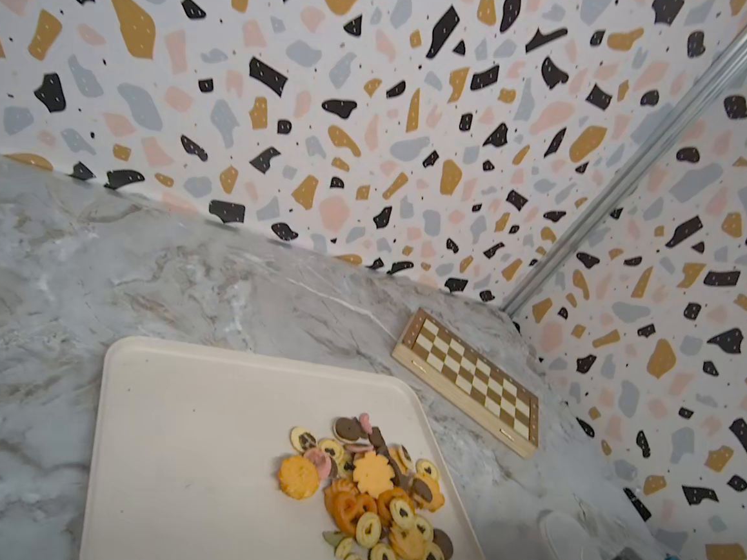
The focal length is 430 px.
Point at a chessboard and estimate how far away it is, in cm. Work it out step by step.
Pixel: (429, 350)
Endpoints: (404, 330), (537, 433)
Size in the image = √((537 − 404)² + (433 − 330)²) = 168 px
Physical size ≈ 24.1 cm
Depth = focal length × physical size ÷ size in the image = 430 × 24.1 ÷ 168 = 61.7 cm
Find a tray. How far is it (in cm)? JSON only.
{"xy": [188, 516], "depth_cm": 35.0}
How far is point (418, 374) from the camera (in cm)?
63.3
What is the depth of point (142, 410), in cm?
38.9
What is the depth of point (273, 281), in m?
0.613
